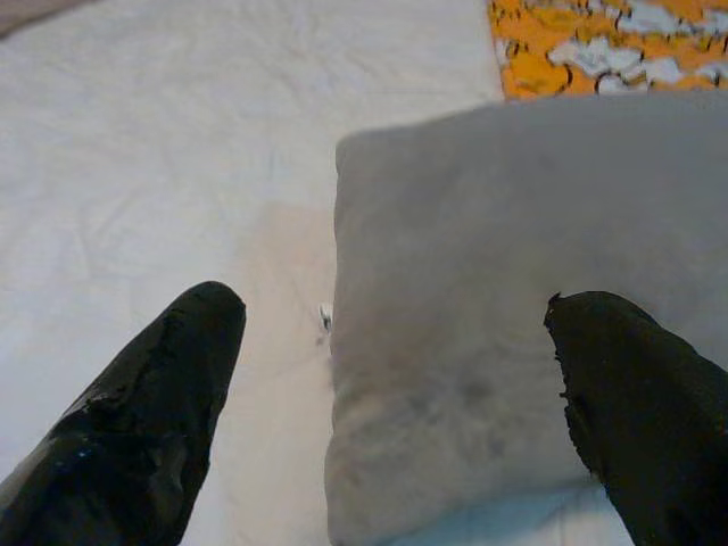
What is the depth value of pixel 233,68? 62.2 cm
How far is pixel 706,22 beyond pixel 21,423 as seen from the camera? 54.1 cm
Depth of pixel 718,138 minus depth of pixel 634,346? 13.7 cm
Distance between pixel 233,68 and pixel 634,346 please 65.4 cm
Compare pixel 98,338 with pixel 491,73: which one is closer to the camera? Pixel 98,338
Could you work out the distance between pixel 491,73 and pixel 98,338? 58.0 cm
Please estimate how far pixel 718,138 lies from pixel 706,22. 81.2 cm
